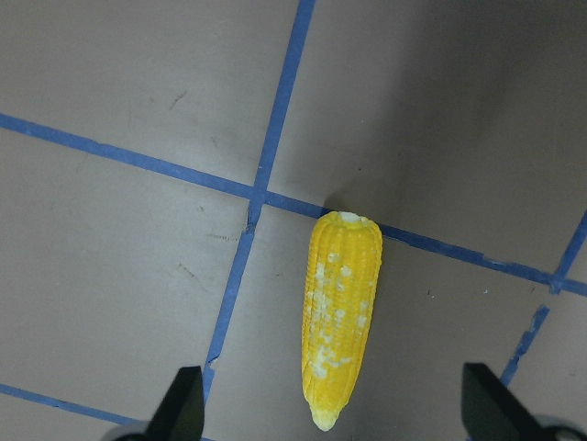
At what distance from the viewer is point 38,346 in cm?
34.2

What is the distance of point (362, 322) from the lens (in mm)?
280

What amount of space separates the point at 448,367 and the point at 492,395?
24.0cm

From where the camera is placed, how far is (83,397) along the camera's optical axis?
36.1 cm

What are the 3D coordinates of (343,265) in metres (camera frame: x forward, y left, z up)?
(0.258, -0.029, -0.026)

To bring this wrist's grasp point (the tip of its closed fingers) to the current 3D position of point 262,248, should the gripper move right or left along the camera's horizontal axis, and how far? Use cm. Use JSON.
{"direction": "left", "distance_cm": 3.6}

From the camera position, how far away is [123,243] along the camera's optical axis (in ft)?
1.006

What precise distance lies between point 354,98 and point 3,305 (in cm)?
30.5

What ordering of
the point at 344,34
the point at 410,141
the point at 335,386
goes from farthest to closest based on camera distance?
1. the point at 335,386
2. the point at 410,141
3. the point at 344,34

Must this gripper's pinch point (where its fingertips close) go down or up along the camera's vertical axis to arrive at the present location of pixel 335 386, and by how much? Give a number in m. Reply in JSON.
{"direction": "down", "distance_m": 0.057}

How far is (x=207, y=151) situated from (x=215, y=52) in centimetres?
6.1

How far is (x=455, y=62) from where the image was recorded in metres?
0.258

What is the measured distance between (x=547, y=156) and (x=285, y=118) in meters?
0.173

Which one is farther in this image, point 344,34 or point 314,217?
point 314,217

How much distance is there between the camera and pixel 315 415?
314 millimetres

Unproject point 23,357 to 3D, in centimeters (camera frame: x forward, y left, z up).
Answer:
(34.7, 22.3, -11.1)

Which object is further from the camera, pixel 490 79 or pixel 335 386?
pixel 335 386

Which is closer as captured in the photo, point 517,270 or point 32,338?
point 517,270

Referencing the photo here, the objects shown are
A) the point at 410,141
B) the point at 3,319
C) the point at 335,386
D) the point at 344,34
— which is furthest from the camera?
the point at 3,319

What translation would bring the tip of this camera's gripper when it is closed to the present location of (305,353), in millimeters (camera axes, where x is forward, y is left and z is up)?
(131, 6, -32)

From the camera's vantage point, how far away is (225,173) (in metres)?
0.286

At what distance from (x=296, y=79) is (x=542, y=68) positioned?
150mm

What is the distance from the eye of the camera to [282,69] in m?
0.261

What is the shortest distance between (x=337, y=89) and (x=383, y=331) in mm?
184

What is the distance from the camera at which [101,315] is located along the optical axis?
0.330 meters

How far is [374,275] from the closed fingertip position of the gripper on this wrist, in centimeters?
12.0

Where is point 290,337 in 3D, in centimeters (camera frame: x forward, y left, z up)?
(33.5, 0.4, -9.1)
